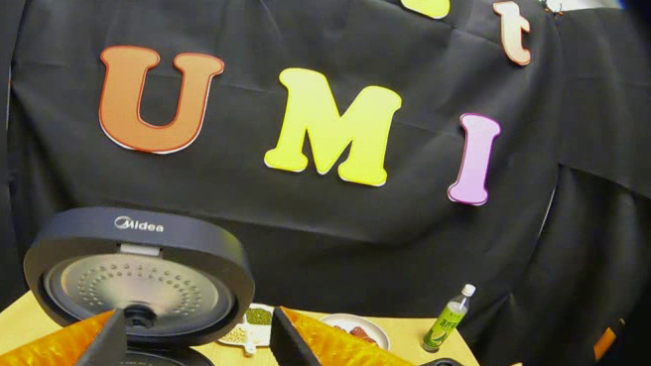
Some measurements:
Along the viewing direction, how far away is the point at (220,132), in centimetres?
70.5 cm
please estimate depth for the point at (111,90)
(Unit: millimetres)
601 mm
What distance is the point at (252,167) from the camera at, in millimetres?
741 mm
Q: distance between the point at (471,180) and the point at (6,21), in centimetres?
138.1 cm
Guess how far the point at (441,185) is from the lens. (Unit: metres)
0.885 m
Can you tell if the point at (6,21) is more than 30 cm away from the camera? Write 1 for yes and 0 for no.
1
